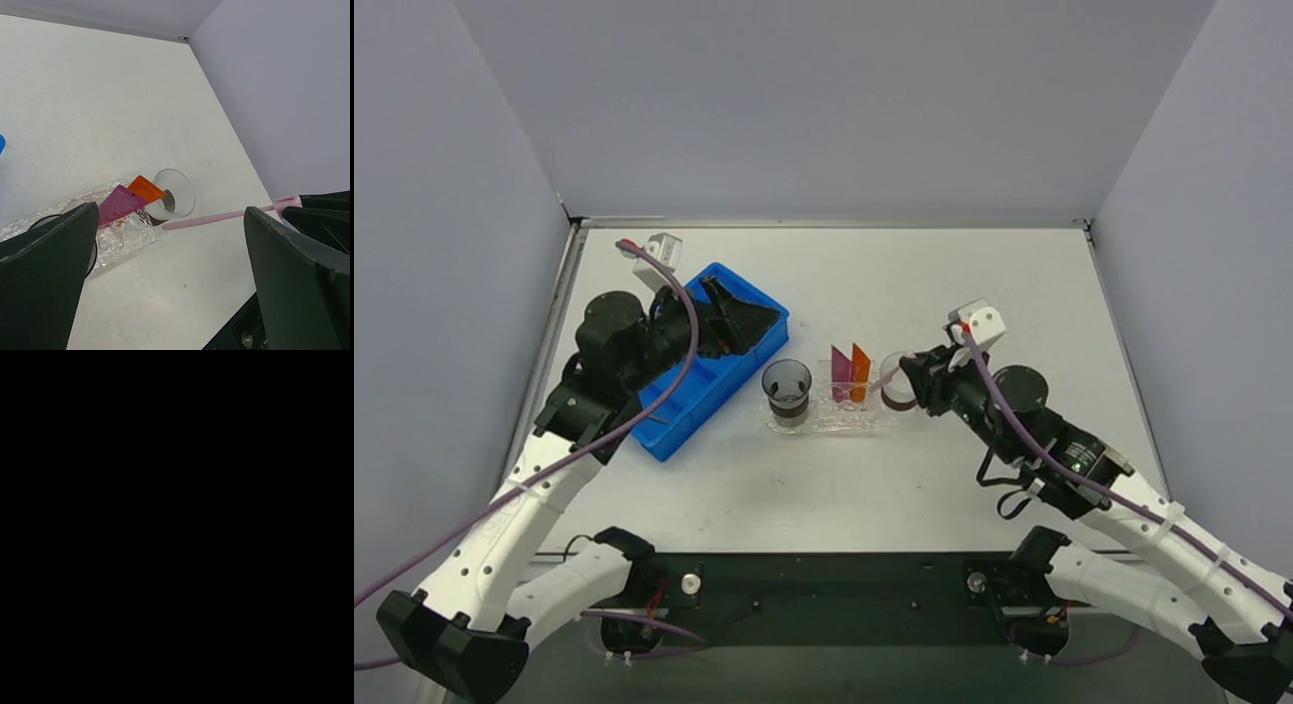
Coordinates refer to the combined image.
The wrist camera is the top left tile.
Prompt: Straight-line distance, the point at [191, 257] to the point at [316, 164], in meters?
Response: Somewhere around 0.44 meters.

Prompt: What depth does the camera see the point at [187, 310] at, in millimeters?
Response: Depth: 512 millimeters.

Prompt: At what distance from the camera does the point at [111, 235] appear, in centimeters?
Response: I'd estimate 48 centimeters.

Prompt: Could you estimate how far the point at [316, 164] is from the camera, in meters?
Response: Estimated at 0.76 meters.

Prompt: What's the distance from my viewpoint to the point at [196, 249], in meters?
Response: Roughly 0.58 meters.

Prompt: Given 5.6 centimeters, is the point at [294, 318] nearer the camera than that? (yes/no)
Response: no

